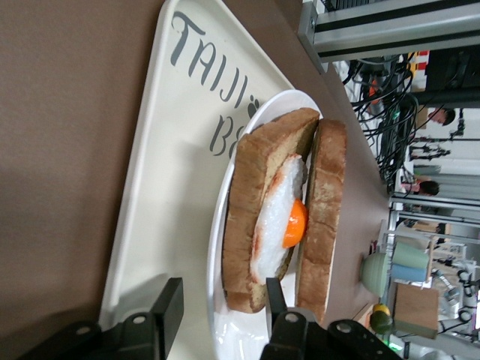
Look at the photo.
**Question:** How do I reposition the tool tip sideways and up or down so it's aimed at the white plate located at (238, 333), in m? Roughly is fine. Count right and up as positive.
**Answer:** +0.01, -0.05

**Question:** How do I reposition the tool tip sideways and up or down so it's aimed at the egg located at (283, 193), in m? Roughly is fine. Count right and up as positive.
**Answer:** +0.03, +0.06

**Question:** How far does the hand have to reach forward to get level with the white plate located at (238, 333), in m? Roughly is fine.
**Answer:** 0.04

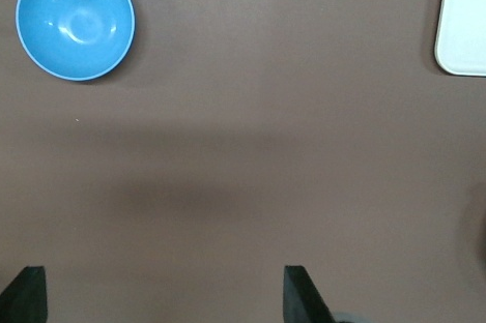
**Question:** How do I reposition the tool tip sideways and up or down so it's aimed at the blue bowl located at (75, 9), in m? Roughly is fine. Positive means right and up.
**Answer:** -0.13, +0.17

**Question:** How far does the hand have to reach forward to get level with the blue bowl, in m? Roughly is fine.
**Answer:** 0.34

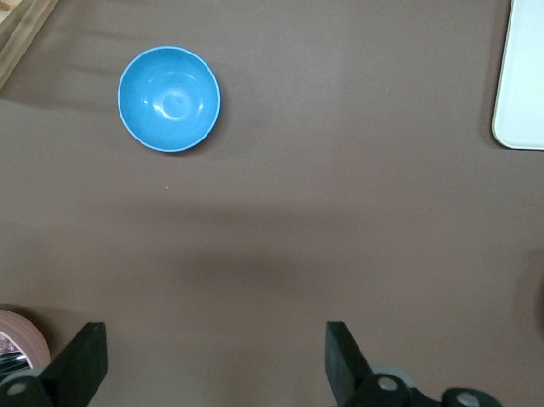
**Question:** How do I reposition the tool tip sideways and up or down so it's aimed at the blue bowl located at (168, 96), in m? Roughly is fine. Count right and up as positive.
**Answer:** -0.09, +0.16

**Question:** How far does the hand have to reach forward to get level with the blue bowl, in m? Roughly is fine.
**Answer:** 0.37

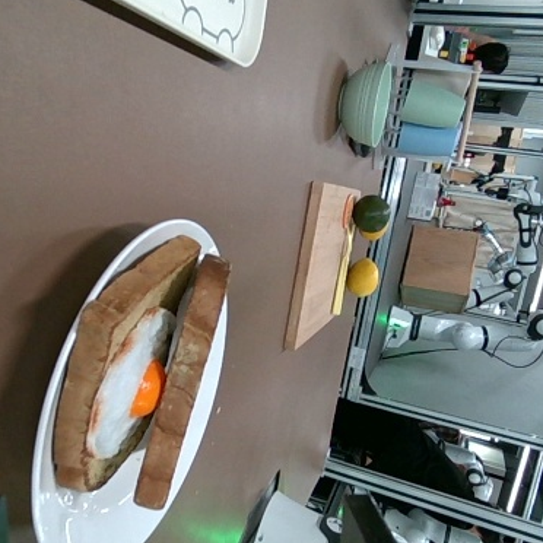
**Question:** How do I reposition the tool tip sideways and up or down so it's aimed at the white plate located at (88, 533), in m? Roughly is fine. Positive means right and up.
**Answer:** -0.06, -0.10

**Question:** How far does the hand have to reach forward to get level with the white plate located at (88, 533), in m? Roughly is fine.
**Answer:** 0.17

